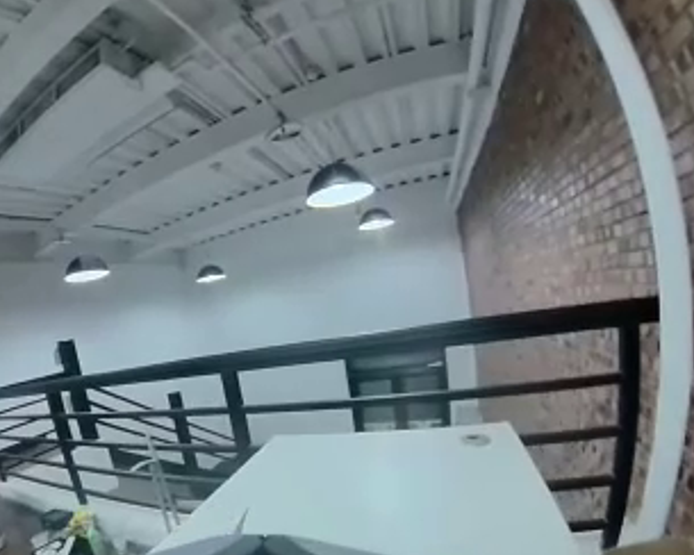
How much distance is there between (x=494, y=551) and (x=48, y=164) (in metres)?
3.310

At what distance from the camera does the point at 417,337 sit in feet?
3.596

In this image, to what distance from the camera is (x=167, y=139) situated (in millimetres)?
3103

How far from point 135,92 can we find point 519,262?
3.047 meters

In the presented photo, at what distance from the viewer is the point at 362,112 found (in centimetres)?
373.1

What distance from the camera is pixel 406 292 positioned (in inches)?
252.03

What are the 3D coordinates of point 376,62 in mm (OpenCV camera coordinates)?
(294, -1783, 2816)

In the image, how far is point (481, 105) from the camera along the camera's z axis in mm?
2883

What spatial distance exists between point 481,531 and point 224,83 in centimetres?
317.7

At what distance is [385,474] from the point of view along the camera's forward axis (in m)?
0.592

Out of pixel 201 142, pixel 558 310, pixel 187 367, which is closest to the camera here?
pixel 558 310

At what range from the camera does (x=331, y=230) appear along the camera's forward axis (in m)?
6.521

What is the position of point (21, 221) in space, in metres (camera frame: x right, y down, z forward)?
(-4.018, -0.986, 3.277)

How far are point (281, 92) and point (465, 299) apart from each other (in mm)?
4718

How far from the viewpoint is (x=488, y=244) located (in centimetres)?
407.8

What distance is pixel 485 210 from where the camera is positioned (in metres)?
3.955

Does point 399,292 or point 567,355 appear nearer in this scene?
point 567,355

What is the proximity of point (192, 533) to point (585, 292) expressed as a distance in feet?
6.461

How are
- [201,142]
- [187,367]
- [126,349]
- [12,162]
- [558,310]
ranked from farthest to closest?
[126,349], [201,142], [12,162], [187,367], [558,310]

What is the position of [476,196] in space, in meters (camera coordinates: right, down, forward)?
(1.589, -1.015, 4.347)

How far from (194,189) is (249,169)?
842 mm

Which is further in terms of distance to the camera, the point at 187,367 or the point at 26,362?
the point at 26,362

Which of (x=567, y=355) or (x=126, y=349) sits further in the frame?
(x=126, y=349)
